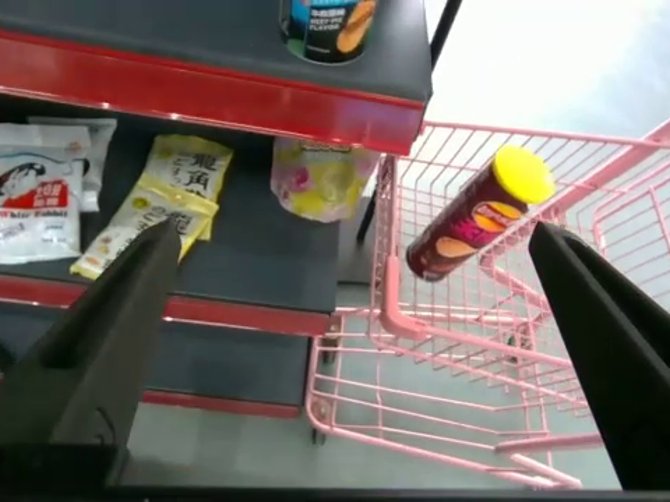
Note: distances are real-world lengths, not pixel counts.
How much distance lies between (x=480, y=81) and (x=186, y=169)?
1628 millimetres

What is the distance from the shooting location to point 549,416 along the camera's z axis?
124.1 centimetres

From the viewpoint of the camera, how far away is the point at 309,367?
3.362 feet

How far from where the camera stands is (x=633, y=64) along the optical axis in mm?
2228

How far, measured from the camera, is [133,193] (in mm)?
693

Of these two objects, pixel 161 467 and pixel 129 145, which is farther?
pixel 161 467

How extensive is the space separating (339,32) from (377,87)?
0.041 metres

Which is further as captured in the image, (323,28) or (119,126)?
(119,126)

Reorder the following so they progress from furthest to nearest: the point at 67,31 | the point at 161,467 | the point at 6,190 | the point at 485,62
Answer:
the point at 485,62 > the point at 161,467 > the point at 6,190 > the point at 67,31

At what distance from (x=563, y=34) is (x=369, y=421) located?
2124 millimetres

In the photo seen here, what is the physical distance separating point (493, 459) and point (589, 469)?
0.283 meters

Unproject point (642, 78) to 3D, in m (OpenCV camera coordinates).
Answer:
(1.424, -0.800, 2.188)

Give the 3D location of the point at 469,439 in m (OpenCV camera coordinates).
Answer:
(0.330, 0.466, 1.140)

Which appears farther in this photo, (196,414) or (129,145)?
(196,414)

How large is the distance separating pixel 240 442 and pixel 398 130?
0.946 meters

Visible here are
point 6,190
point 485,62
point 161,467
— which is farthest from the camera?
point 485,62

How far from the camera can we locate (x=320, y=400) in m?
1.032

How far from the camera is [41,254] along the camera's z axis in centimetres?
62.9

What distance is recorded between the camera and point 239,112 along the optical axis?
1.037 ft

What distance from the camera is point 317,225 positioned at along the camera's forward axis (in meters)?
0.747

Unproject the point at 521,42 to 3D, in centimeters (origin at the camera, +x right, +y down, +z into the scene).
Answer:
(86.1, -96.6, 216.6)

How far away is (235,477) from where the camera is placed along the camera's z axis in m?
1.025
